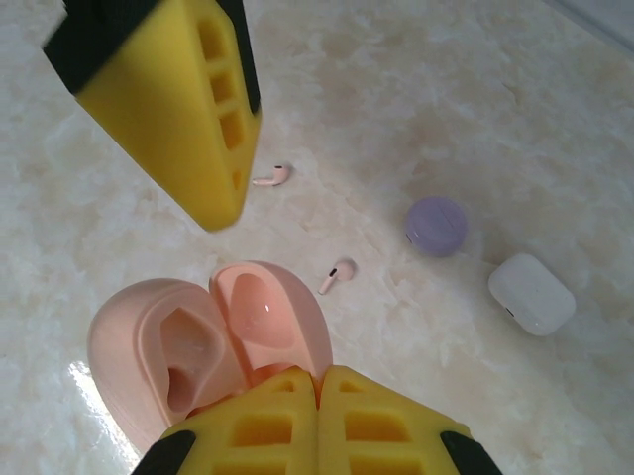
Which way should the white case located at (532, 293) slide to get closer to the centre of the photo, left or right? left
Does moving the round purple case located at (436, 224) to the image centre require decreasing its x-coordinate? yes
